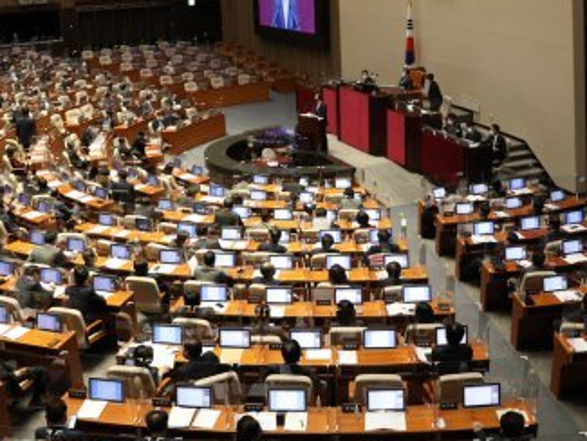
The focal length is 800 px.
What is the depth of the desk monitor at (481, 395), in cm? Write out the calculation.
Edge pixels: (462, 396), (500, 394)
Physical size ≈ 37.1 cm
Size in the image = sqrt((500 - 462)^2 + (396 - 394)^2) = 38 px
Depth = focal length * physical size / size in the image = 800 * 37.1 / 38 = 781.1 cm
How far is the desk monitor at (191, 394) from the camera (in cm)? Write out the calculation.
Edge pixels: (174, 396), (212, 396)
Physical size ≈ 37.3 cm
Size in the image = 212 - 174 = 38 px
Depth = focal length * physical size / size in the image = 800 * 37.3 / 38 = 785.3 cm
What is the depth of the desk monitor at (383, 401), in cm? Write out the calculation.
Edge pixels: (365, 400), (405, 399)
Physical size ≈ 38.1 cm
Size in the image = sqrt((405 - 365)^2 + (400 - 399)^2) = 40 px
Depth = focal length * physical size / size in the image = 800 * 38.1 / 40 = 762.0 cm
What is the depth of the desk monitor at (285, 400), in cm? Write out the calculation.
Edge pixels: (267, 400), (307, 400)
Physical size ≈ 38.4 cm
Size in the image = 307 - 267 = 40 px
Depth = focal length * physical size / size in the image = 800 * 38.4 / 40 = 768.0 cm
